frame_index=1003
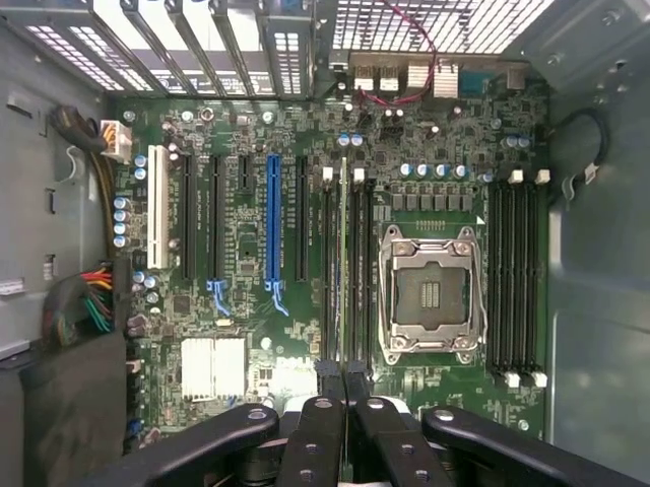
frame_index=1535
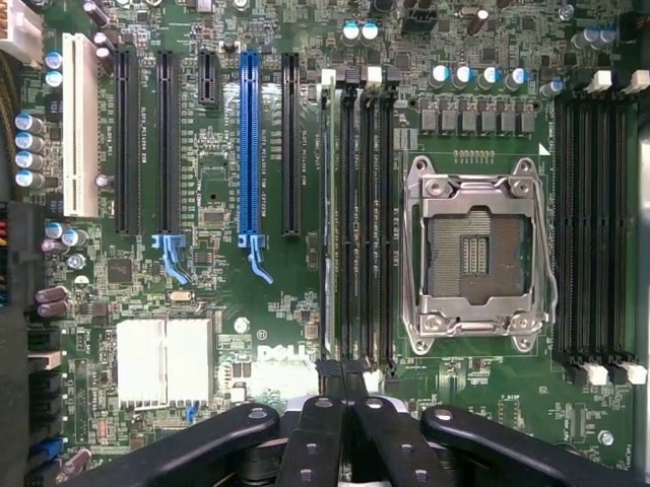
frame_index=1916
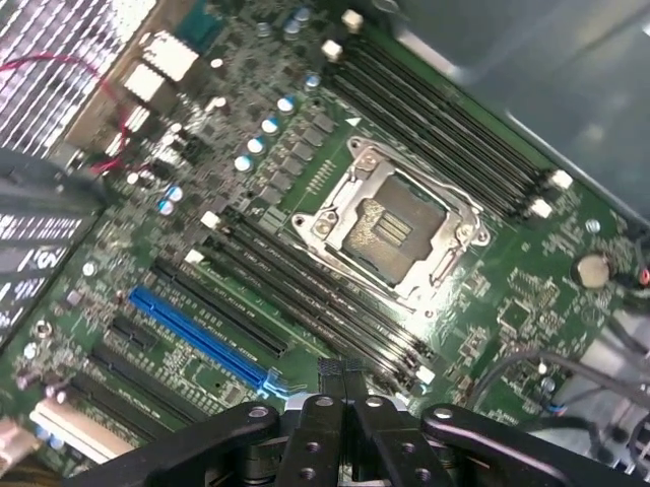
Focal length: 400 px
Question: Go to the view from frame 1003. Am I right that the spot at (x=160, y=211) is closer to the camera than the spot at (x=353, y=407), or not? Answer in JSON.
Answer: {"estimate": false}

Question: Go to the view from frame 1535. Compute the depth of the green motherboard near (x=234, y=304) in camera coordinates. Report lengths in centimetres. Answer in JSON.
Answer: {"estimate_cm": 20.5}

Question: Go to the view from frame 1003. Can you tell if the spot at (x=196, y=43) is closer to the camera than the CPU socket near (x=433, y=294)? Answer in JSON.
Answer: {"estimate": true}

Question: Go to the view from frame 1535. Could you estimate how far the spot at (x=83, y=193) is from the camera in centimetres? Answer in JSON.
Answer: {"estimate_cm": 18.7}

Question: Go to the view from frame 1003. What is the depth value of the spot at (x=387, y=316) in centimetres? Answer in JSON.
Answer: {"estimate_cm": 29.7}

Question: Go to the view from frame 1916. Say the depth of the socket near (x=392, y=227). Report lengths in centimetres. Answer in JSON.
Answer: {"estimate_cm": 23.5}

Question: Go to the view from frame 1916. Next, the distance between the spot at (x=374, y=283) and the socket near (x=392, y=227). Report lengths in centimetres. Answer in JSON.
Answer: {"estimate_cm": 3.5}

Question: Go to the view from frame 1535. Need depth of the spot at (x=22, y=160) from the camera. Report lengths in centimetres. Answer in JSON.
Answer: {"estimate_cm": 19.1}

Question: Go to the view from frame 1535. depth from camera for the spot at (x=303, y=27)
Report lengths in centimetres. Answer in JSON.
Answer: {"estimate_cm": 20.5}

